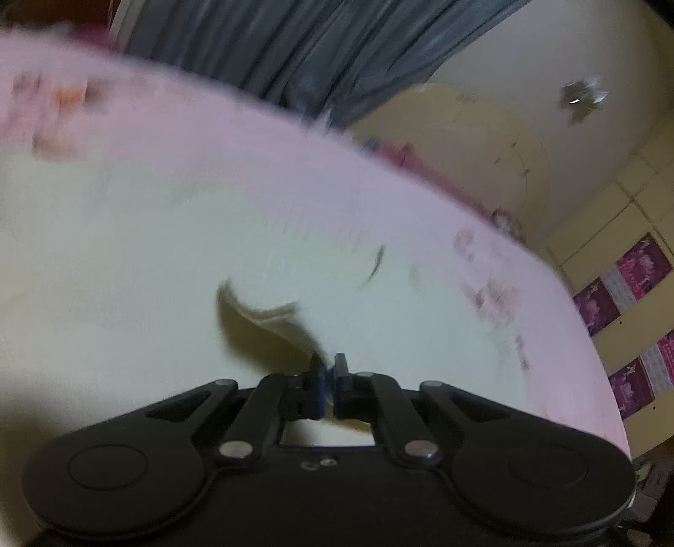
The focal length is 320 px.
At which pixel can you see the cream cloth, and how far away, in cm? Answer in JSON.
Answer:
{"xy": [168, 235], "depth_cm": 16.8}

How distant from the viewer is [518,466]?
0.048 meters

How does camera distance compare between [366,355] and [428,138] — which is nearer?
[366,355]

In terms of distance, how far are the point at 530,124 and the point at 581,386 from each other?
1736 mm

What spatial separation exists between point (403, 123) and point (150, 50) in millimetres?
1295

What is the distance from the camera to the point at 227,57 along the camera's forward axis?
104.4 cm

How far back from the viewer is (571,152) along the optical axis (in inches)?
63.50

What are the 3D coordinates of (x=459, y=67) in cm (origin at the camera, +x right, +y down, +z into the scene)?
(65.5, -110.6, 120.5)

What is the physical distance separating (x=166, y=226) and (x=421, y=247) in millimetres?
280

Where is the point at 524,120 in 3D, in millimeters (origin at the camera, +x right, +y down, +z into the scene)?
(1182, -1005, 1442)

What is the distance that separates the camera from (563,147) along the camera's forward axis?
1581mm

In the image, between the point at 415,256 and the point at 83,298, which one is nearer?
the point at 83,298

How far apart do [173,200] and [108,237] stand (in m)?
0.056

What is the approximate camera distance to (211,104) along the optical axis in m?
0.282

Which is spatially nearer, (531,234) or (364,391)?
(364,391)

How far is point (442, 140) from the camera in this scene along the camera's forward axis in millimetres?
1534

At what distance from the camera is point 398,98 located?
4.344 feet

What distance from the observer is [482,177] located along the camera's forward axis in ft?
5.734
